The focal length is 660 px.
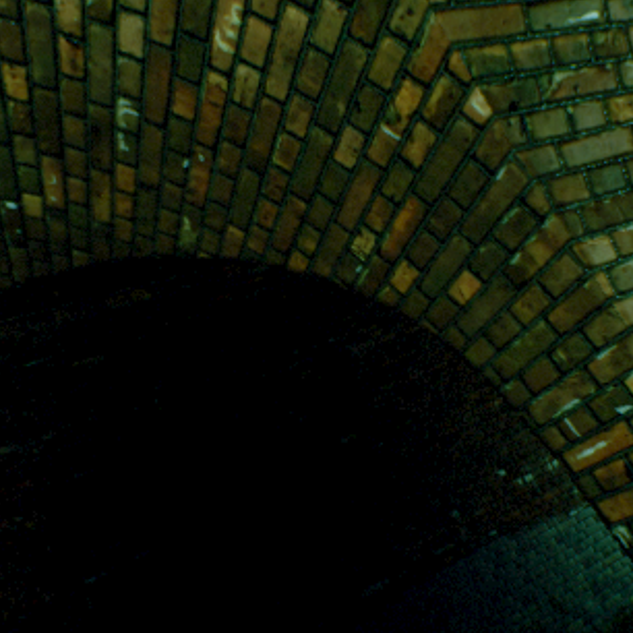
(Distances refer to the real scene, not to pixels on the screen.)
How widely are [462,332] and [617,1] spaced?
1.05 meters

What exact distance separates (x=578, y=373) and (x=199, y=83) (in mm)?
1480

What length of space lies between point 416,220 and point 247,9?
777 millimetres

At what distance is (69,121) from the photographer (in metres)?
2.44

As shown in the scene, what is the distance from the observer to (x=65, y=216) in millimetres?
2865

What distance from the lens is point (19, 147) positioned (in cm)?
256

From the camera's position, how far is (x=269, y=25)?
1.98 meters

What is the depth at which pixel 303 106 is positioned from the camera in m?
2.12

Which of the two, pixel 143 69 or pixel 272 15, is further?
pixel 143 69

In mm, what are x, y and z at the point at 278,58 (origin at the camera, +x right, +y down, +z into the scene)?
(-113, -732, 2045)

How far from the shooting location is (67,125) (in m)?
2.46

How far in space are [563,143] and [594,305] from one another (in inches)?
17.8

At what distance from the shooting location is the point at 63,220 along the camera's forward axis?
9.47 ft

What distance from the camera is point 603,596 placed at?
6.92 m

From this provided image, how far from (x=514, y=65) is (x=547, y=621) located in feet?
20.9

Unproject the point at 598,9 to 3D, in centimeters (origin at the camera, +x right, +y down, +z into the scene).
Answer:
(80, -85, 202)

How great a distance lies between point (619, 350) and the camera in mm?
1838

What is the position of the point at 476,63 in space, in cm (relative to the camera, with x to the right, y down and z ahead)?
(41, -63, 181)

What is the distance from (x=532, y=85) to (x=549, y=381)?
86cm
